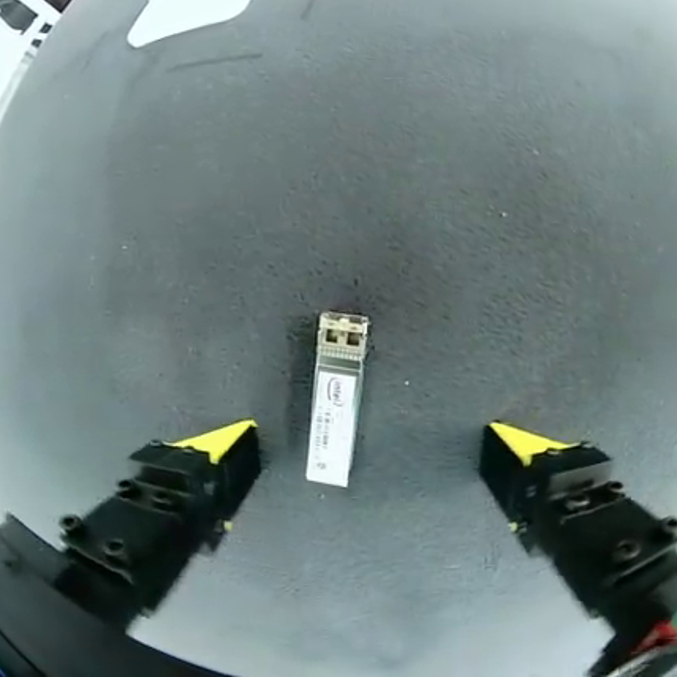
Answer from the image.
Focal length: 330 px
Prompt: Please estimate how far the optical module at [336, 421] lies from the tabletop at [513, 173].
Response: around 4.0 inches

